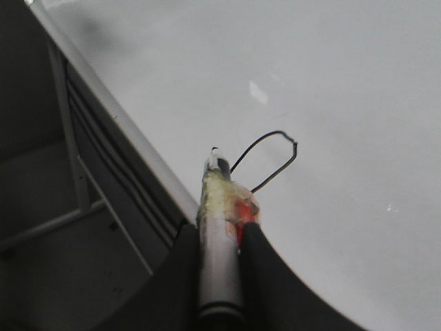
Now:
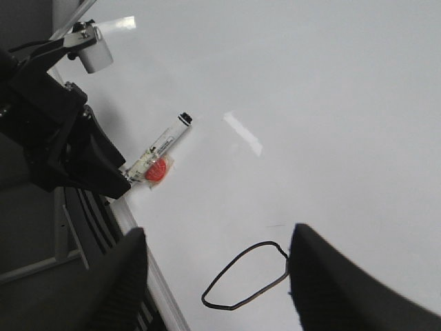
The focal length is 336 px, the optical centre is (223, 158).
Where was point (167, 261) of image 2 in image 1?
[180, 167]
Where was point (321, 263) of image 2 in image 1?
on the gripper
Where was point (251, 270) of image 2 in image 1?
[261, 160]
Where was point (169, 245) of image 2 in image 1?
[180, 152]
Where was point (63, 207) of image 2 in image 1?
[78, 157]
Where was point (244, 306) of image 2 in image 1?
[258, 193]
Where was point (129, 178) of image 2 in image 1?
hidden
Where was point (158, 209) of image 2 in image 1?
[165, 121]
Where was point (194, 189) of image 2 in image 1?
[197, 95]
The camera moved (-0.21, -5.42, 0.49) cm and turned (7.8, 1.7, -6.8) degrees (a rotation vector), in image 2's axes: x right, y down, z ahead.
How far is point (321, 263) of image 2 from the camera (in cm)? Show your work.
Same point in image 1: it moves with the camera, so can't triangulate
Depth ≈ 8.6 cm
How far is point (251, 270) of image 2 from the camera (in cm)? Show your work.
Same point in image 1: (261, 160)
Lens distortion: small
With the camera's turn undone = (261, 160) rotated by (-7.8, -1.7, 6.8) degrees = (248, 210)
Disparity in y = 210 - 270 = -60 px
Pixels from centre = 210 - 158 = 52 px
Depth = (focal length × move down - pixels from centre × move ahead) / disparity = (336 × (-5.42) - 52 × 0.49) / (-60) = (-1821.12 - 25.48) / (-60) = -1846.6 / (-60) = 30.8 cm
